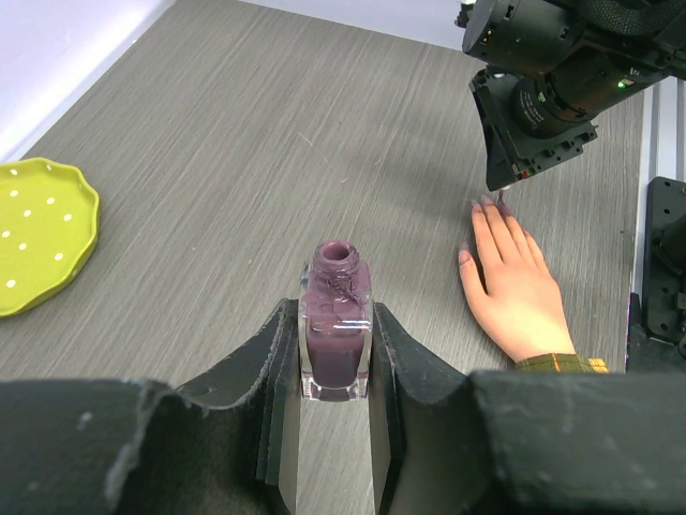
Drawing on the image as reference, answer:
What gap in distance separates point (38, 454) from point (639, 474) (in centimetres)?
4.3

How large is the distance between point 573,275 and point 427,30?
0.41m

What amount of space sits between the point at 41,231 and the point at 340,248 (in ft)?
1.52

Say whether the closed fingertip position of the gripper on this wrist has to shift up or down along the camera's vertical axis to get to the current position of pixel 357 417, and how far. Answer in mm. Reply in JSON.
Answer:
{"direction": "down", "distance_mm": 117}

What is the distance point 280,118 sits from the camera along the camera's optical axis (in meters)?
0.53

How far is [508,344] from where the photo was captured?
1.195 ft

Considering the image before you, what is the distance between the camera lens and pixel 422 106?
54.1 cm

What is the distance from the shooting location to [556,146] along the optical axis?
0.35 metres

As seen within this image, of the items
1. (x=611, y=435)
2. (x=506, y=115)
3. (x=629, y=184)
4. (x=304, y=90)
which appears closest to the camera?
(x=611, y=435)

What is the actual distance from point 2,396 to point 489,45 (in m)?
0.29

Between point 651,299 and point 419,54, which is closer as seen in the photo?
point 651,299

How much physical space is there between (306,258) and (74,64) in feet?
1.44

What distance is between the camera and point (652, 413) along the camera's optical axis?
3.2 cm

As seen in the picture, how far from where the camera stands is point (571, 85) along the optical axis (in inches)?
10.87

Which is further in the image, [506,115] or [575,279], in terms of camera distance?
[575,279]

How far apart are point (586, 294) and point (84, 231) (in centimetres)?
52.0

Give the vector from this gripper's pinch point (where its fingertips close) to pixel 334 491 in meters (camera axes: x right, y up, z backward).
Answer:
(-0.004, -0.166, -0.183)

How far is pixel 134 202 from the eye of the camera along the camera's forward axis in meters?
0.47

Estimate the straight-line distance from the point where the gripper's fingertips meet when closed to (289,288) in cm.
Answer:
27.4

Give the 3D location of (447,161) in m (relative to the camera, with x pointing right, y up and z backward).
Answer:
(0.122, 0.116, -0.496)

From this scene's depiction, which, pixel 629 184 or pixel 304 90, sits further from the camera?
pixel 304 90

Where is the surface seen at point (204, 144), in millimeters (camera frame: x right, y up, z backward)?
(-171, 141, -513)

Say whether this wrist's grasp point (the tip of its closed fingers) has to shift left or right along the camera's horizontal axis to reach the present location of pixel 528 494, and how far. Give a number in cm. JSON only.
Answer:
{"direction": "right", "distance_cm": 1.6}

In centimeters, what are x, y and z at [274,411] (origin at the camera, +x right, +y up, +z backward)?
(-1.3, -2.9, -8.0)

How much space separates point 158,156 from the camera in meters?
0.50

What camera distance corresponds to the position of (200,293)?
41.6cm

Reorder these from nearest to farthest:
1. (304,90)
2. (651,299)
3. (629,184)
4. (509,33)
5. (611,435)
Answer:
(611,435)
(509,33)
(651,299)
(629,184)
(304,90)
